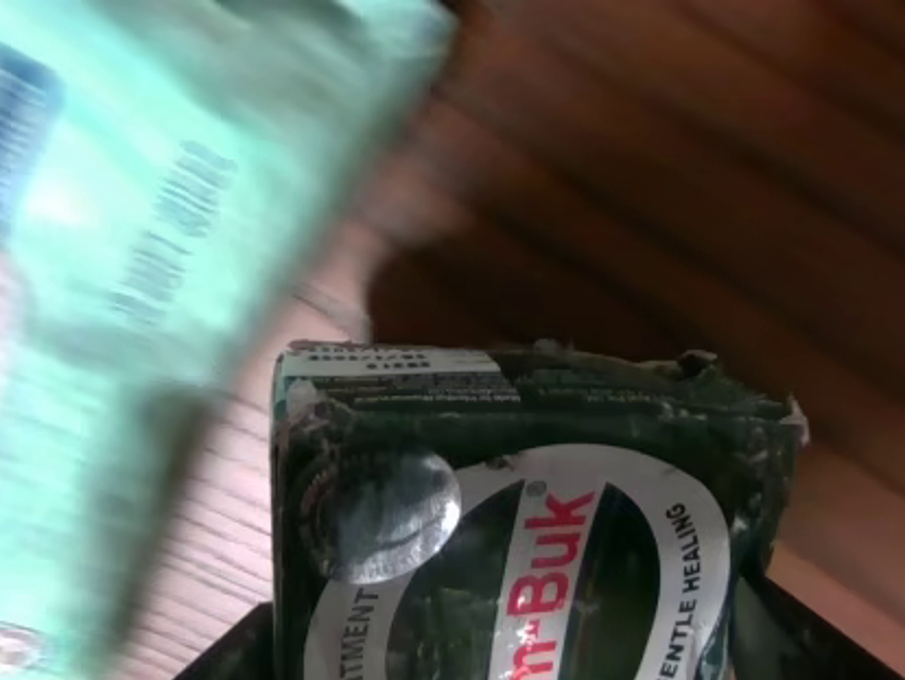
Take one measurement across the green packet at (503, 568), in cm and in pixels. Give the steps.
Real size ~ 5.3 cm
Edges: (276, 564), (737, 573)
Apparent size = sqrt((737 - 276)**2 + (573 - 564)**2) = 461 px
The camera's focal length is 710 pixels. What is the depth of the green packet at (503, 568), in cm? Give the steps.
Depth = focal length * real size / apparent size = 710 * 5.3 / 461 = 8.2 cm
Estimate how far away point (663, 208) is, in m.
0.10
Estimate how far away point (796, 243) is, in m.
0.10
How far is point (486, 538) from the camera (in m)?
0.08
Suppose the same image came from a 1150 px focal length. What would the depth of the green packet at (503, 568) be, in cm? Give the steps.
Depth = focal length * real size / apparent size = 1150 * 5.3 / 461 = 13.2 cm
